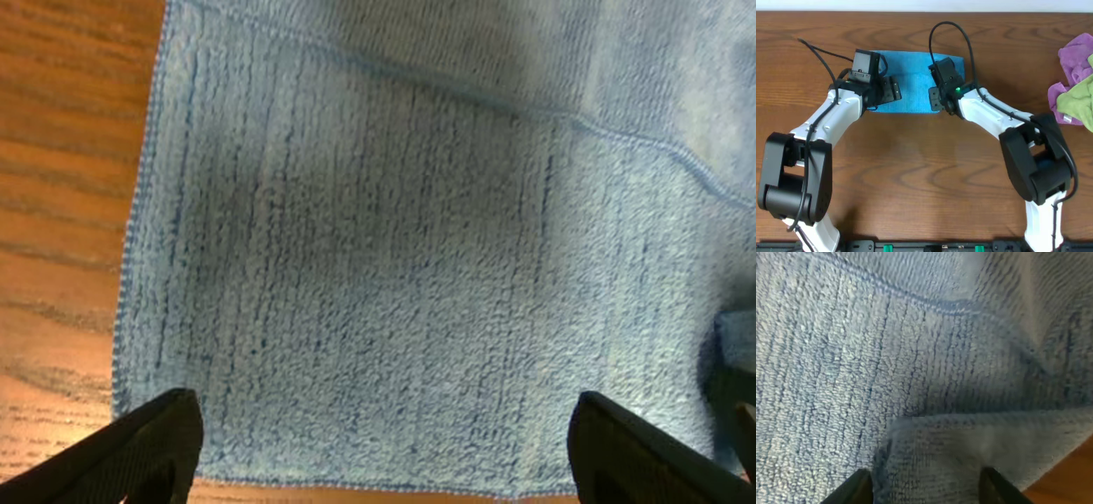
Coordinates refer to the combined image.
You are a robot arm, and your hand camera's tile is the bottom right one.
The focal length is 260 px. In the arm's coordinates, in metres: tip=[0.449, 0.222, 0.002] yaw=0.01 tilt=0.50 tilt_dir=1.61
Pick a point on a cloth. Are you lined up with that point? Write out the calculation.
Cloth: at (988, 446)
Where the gripper would land: (922, 483)
Offset right in the image: about 0.026 m
Offset up in the image: about 0.015 m
Image right, in the arm's axes = (cos(yaw), sin(yaw)) = (cos(0.01), sin(0.01)) = (1.000, 0.010)
Image up, in the arm's axes = (-sin(yaw), cos(yaw)) = (-0.010, 1.000)
Move = offset right * image right + offset up * image up = 0.026 * (1.000, 0.010) + 0.015 * (-0.010, 1.000) = (0.026, 0.015) m
Goal = tip + move = (0.449, 0.222) + (0.026, 0.015) = (0.475, 0.237) m
Length of the move = sqrt(0.026^2 + 0.015^2) = 0.030 m
Lined up (within 0.02 m)? 0.030 >= 0.02, so no
